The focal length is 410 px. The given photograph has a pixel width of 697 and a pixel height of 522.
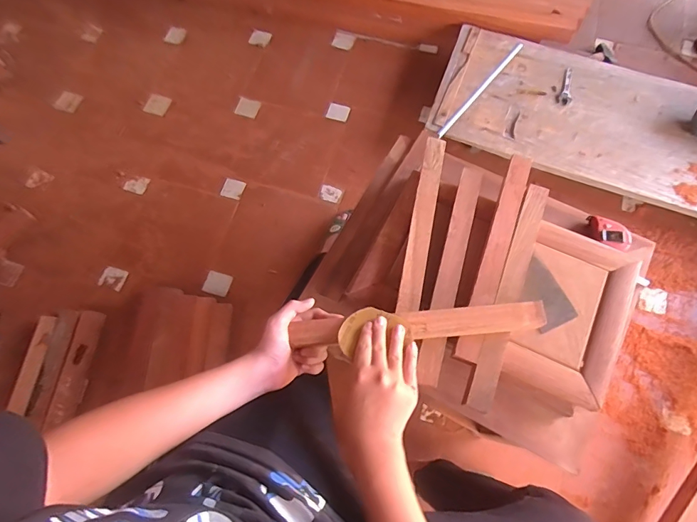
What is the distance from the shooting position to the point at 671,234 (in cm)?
118.8

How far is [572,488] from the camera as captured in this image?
96.9cm

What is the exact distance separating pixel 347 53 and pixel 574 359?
1.38 metres

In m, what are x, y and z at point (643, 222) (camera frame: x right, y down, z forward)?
(0.897, -0.118, 1.219)

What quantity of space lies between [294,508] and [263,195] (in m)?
1.04

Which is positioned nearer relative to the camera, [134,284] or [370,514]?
[370,514]

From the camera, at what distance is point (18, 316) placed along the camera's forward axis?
121.5cm

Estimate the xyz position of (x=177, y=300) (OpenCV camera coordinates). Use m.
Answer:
(-0.470, 0.109, 1.163)

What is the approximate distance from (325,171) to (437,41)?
65.4 cm

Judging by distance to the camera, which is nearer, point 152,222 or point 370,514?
point 370,514

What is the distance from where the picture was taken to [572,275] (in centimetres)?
59.7

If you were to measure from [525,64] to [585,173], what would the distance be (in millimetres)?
431

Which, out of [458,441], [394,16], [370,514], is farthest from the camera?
[394,16]

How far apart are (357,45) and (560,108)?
2.527 feet

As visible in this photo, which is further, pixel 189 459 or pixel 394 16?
pixel 394 16

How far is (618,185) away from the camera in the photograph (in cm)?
114.5

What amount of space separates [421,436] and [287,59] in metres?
1.37

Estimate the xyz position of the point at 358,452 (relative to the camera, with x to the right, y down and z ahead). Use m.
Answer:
(0.011, 0.204, 0.440)

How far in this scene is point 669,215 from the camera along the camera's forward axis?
1221 millimetres

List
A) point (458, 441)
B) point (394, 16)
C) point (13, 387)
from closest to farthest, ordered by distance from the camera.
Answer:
point (458, 441), point (13, 387), point (394, 16)

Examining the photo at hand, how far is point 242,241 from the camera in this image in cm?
126.1

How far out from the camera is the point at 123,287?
4.039 ft

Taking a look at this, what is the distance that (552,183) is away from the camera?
126.1 centimetres
